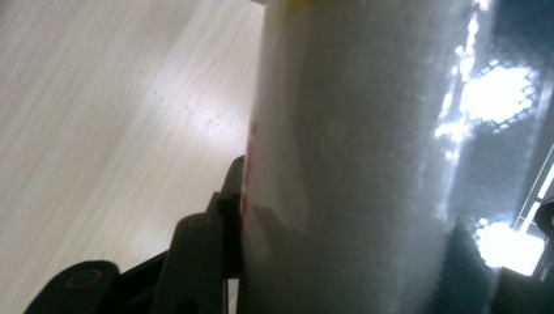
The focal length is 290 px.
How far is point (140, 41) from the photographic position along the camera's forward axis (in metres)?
0.212

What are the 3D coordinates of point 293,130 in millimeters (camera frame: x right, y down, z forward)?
(4, -6, 63)

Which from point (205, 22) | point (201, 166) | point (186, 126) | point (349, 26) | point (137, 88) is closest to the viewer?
point (349, 26)

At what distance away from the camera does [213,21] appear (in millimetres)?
288

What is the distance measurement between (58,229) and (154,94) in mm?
135

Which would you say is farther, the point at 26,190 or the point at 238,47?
the point at 238,47

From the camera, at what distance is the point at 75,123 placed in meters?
0.194

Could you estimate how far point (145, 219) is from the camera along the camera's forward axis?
0.353 meters

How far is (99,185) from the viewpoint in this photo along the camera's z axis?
9.66 inches

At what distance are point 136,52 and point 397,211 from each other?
22.3 cm

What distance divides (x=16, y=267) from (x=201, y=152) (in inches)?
9.52

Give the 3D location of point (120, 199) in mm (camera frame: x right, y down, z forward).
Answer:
(-156, 43, 284)

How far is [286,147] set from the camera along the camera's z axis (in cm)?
6.5

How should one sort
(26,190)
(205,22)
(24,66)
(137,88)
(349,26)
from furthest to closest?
1. (205,22)
2. (137,88)
3. (26,190)
4. (24,66)
5. (349,26)

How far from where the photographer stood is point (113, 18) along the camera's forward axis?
182 mm

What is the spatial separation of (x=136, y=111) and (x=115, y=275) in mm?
212

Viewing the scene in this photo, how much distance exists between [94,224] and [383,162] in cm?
28.8

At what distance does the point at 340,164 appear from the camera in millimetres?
58

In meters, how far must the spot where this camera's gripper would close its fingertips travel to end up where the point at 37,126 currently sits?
0.166

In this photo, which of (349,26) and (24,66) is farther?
(24,66)

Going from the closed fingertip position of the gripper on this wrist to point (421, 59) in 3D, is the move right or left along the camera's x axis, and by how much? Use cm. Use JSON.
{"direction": "right", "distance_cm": 1.8}

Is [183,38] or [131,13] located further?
[183,38]

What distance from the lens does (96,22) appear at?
17.3cm

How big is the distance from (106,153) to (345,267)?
0.773ft

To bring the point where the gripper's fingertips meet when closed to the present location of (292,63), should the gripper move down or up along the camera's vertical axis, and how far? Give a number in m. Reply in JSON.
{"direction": "up", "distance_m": 0.027}

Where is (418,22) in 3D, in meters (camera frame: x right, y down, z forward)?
(0.026, -0.025, 0.052)

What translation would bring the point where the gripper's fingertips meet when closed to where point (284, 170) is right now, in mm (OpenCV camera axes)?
(-7, -3, -47)
